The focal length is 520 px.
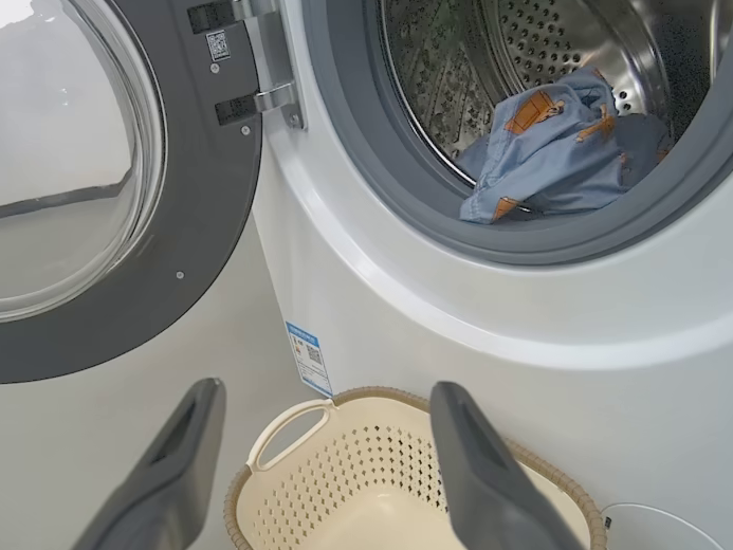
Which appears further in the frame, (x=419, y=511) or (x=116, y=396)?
(x=116, y=396)

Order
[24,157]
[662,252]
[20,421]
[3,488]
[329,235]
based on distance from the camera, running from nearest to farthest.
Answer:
[662,252] < [24,157] < [329,235] < [3,488] < [20,421]

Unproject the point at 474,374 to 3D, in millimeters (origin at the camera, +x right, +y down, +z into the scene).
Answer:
(90, 85, 439)

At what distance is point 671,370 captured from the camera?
1.048ft

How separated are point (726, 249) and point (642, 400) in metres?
0.109

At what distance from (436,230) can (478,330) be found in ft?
0.296

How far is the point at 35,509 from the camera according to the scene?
0.576 m

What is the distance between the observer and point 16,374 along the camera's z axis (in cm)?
43.3

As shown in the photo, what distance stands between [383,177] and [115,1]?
0.779 ft

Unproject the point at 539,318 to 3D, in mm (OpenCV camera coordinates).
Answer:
(126, 33, 389)

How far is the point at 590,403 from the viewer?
37.1cm

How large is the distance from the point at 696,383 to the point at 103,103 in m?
0.439

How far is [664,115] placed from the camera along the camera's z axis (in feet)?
1.903

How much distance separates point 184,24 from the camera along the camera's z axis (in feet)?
1.279

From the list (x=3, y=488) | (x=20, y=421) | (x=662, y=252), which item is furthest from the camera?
(x=20, y=421)

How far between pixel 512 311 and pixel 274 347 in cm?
47.6

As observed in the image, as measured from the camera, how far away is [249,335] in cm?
83.2

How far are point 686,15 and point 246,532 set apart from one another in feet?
2.083

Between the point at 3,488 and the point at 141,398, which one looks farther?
the point at 141,398

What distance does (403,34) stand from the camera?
0.487 m

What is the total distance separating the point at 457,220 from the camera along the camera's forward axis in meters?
0.414

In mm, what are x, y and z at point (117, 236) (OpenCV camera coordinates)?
(-212, -33, 422)

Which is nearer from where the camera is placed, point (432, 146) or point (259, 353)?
point (432, 146)
